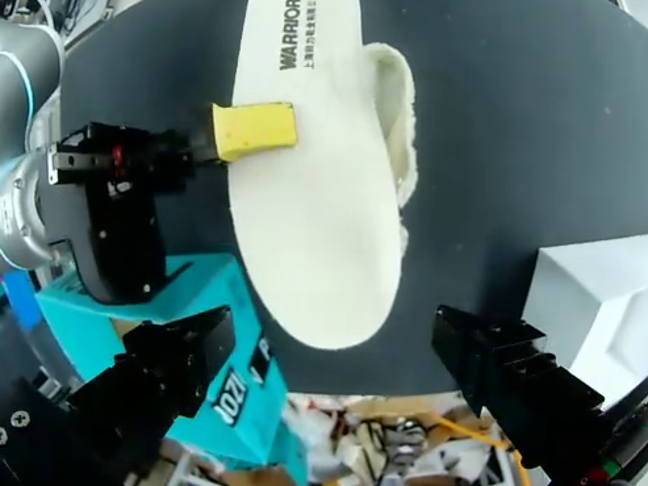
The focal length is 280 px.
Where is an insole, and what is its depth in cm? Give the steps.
Pixel: (312, 142)
Opposite edges: (228, 167), (382, 139)
Apparent size = √((382 − 228)² + (167 − 139)²) = 157 px
Actual size ≈ 7.9 cm
Depth = focal length × actual size ÷ apparent size = 280 × 7.9 ÷ 157 = 14.1 cm
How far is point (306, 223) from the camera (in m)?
0.137
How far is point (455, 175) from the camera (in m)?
0.288
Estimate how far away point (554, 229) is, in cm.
28.8
